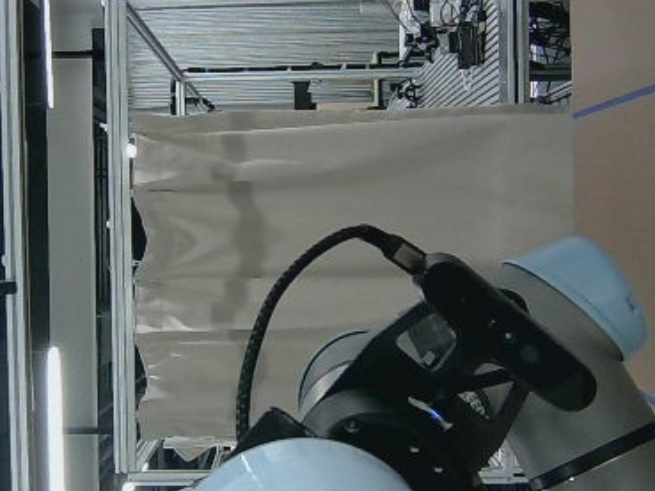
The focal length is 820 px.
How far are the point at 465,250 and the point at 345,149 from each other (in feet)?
1.209

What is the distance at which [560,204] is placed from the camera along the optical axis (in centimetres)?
192.9

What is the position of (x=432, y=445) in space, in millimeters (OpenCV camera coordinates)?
(45, 86, 358)

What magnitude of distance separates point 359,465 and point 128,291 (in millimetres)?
1729

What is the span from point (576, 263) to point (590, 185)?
86.3cm

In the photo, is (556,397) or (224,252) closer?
(556,397)

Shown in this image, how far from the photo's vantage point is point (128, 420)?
6.452ft

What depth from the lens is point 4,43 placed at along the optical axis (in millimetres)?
1299

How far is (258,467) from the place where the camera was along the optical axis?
253mm

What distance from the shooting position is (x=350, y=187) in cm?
192.5

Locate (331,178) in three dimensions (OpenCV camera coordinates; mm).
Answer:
(8, -158, 1921)

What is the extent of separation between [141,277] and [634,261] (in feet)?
3.844

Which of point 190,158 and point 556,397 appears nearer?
point 556,397

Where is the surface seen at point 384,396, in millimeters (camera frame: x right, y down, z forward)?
(25, 68, 374)

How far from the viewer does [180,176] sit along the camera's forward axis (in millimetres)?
1913

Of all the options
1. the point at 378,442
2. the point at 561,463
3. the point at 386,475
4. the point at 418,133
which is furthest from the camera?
the point at 418,133

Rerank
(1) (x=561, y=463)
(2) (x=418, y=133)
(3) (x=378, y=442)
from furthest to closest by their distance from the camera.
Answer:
(2) (x=418, y=133), (1) (x=561, y=463), (3) (x=378, y=442)

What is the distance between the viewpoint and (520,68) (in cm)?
195.9

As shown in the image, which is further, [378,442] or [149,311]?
[149,311]

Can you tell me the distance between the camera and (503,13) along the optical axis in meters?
1.951

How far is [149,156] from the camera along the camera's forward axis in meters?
1.907

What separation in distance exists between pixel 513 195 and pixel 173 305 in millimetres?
837

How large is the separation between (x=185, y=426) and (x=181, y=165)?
2.088 feet
